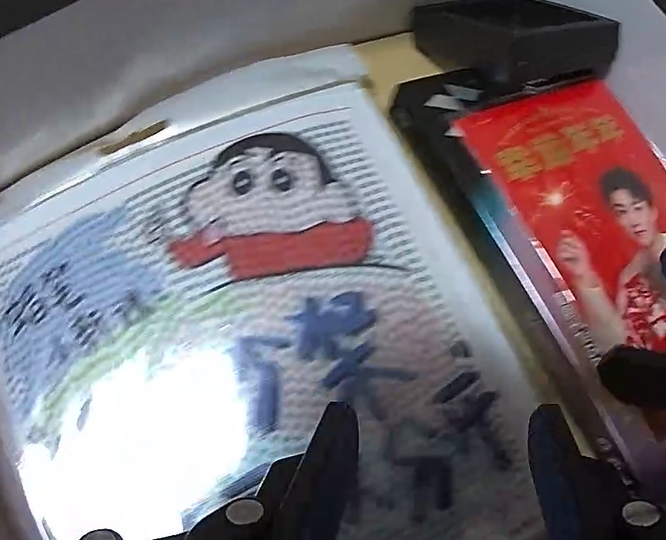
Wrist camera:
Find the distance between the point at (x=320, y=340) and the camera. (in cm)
14.5 centimetres.
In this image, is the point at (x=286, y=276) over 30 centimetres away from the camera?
No.
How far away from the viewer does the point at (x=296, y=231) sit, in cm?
15.5 centimetres.
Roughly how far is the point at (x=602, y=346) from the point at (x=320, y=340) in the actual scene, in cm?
9.2 centimetres.
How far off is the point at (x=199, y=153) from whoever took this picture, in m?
0.163 metres.
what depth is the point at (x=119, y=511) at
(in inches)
4.9 inches.
